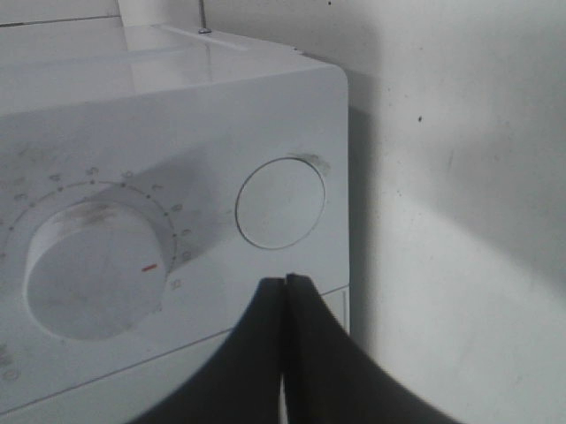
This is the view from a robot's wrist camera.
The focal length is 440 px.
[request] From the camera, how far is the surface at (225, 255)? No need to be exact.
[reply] 0.16 metres.
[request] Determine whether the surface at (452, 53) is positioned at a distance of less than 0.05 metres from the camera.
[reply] No.
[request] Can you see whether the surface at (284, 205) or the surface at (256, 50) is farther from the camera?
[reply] The surface at (256, 50).
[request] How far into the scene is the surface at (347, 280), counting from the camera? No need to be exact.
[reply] 0.19 metres.
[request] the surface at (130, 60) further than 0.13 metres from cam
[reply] Yes.
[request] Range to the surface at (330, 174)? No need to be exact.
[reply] 0.16 metres.
